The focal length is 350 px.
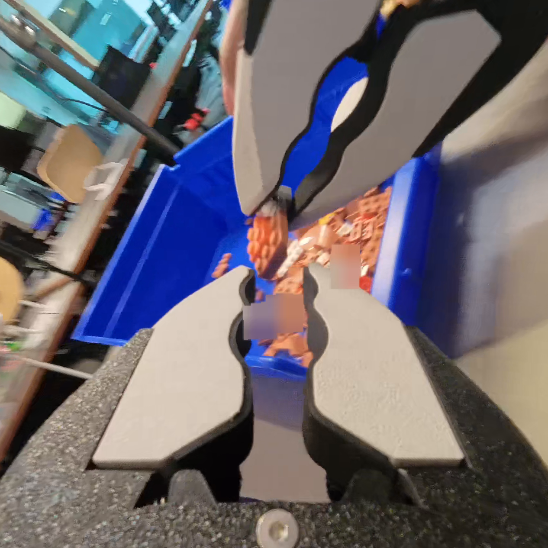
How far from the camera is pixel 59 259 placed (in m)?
1.82

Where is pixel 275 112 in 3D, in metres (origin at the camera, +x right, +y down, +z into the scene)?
(0.001, -0.051, 0.114)

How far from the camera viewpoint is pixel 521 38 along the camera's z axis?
0.356ft

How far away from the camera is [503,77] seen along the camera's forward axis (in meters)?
0.11

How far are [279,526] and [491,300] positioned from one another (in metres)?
0.18

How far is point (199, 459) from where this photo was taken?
6.5 centimetres

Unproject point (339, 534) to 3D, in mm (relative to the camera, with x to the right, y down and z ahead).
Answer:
(9, 37, 47)

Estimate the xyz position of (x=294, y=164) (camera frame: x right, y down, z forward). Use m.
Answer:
(0.020, -0.100, 0.332)

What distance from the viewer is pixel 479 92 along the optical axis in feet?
0.38

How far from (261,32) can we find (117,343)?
227mm

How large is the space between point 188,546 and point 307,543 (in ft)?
0.05

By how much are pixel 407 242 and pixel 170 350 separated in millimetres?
143

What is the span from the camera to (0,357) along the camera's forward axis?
1912mm

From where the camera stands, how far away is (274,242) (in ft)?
0.43

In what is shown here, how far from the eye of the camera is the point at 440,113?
4.69 inches

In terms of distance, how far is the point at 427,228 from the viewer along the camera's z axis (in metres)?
0.20
